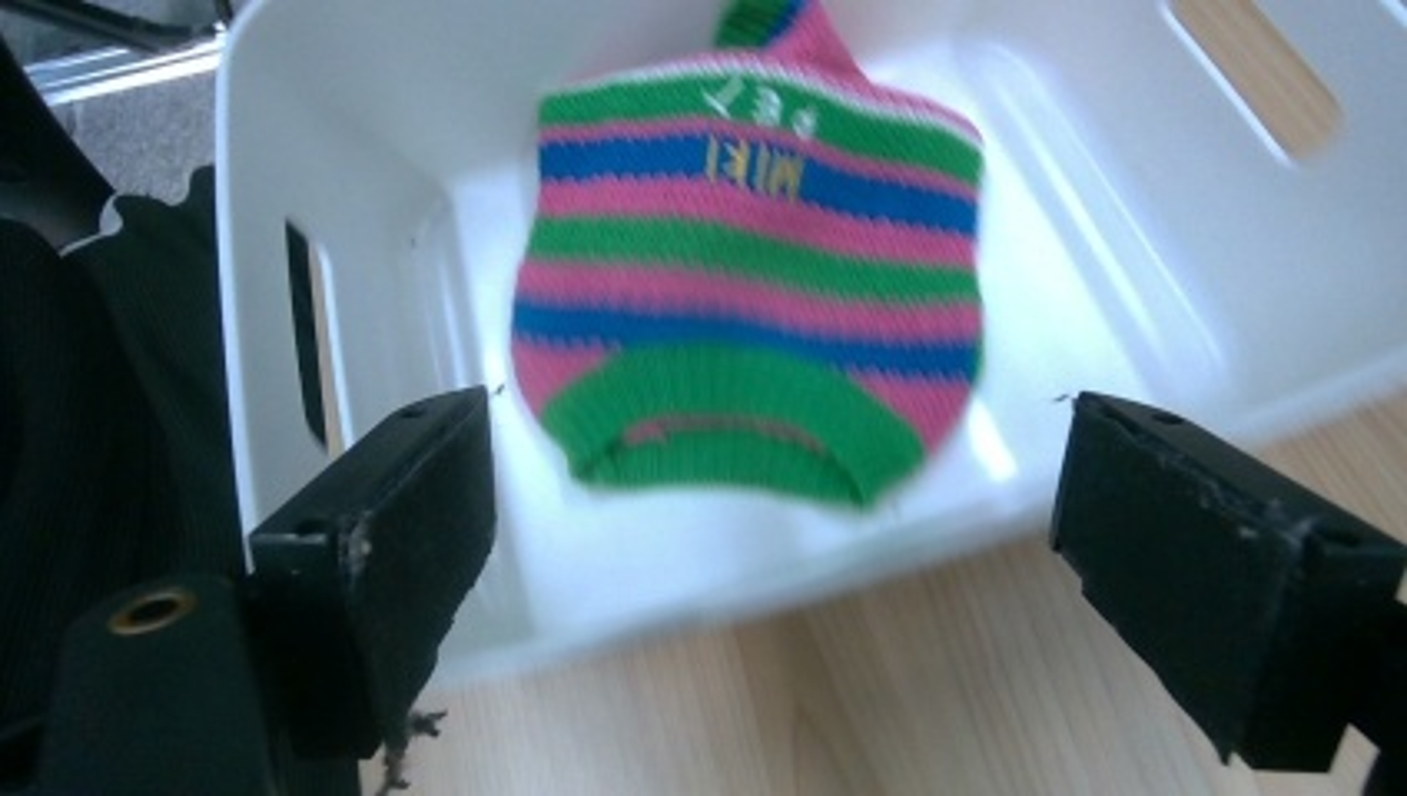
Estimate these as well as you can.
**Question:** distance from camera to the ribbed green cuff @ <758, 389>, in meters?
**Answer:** approximately 0.236 m

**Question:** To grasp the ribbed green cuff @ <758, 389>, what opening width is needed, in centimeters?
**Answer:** approximately 4.4 cm

